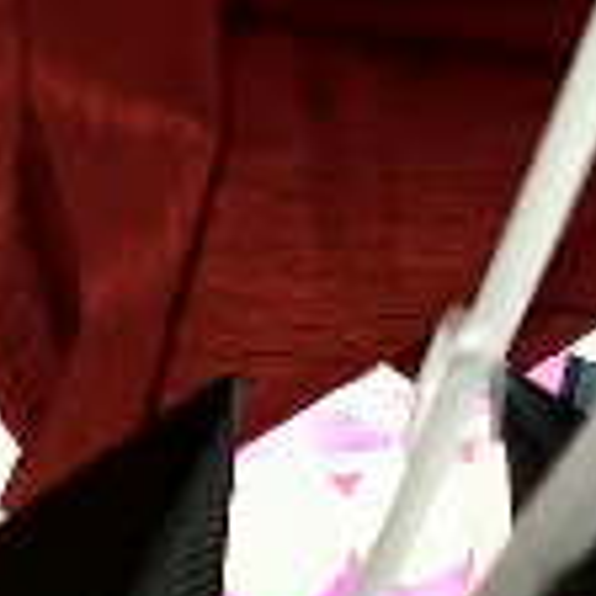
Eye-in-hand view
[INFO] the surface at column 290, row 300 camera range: 12 inches.
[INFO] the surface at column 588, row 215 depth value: 12 inches.
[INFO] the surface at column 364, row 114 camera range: 12 inches.
